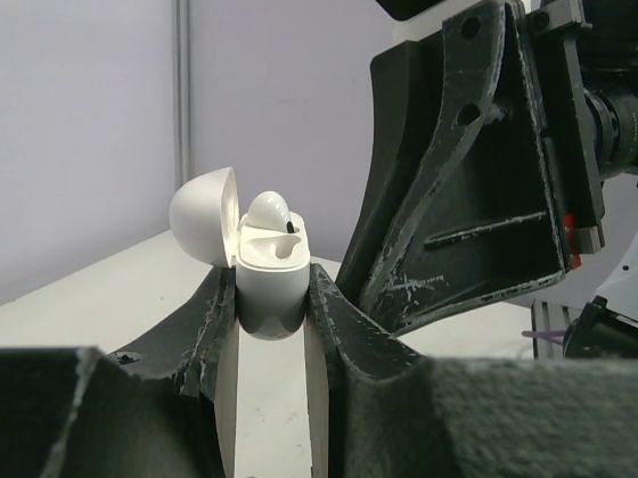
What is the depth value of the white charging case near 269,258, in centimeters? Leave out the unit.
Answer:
11.9
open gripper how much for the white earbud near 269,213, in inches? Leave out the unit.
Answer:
0.5
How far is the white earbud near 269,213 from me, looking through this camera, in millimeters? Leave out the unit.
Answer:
137
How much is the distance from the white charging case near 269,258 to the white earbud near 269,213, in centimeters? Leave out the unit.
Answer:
2.2
